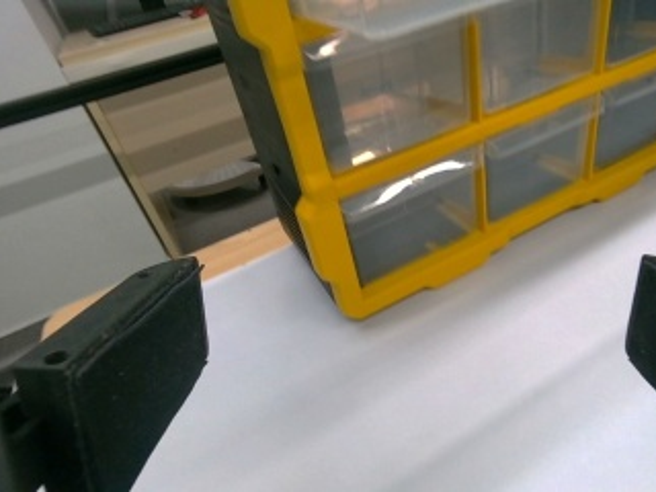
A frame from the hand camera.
Operator: Is it the point at column 603, row 271 or the point at column 7, row 169 that's closer to the camera? Format: JSON
Robot: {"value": "point at column 603, row 271"}
Operator: Work out whether the point at column 441, row 384 or the point at column 187, row 228 is the more distant one. Format: JSON
Robot: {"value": "point at column 187, row 228"}
Operator: Tell me: the point at column 589, row 251 or the point at column 320, row 454, which is nearer the camera? Format: JSON
Robot: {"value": "point at column 320, row 454"}
Operator: Checking: how far is the point at column 42, row 191 from my camera right now in inches? Format: JSON
Robot: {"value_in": 50.7}
Operator: Compute the norm of the vector from the point at column 441, row 384 to the point at column 7, row 169. Answer in inches. Format: JSON
Robot: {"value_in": 53.1}
